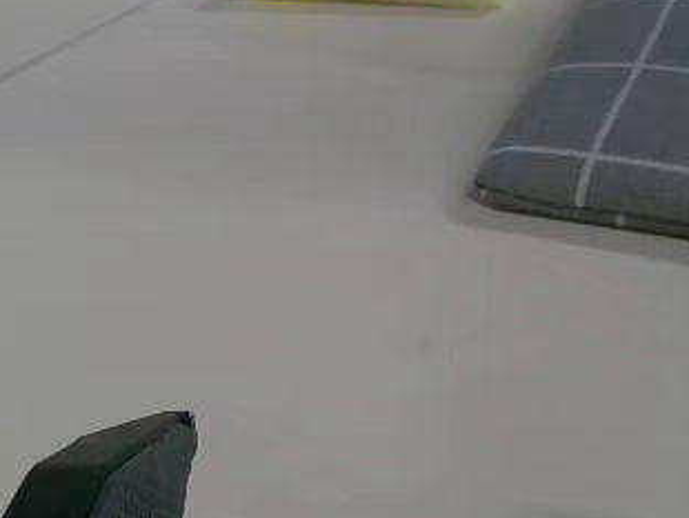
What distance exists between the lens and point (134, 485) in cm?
8.0

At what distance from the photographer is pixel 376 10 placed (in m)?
0.370

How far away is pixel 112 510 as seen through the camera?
0.242ft

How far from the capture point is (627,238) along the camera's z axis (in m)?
0.219

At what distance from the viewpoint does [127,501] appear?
0.078 meters

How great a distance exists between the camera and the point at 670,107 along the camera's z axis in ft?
0.763

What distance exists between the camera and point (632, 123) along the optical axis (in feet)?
0.753

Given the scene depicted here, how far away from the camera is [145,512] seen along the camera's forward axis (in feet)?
0.274

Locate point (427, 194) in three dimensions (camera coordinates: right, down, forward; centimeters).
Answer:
(2.3, -1.7, 24.7)

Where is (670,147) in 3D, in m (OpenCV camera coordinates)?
(0.080, -0.027, 0.220)

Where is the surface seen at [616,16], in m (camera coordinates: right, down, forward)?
(0.082, -0.072, 0.273)

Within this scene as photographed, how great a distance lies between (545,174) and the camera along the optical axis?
223 mm
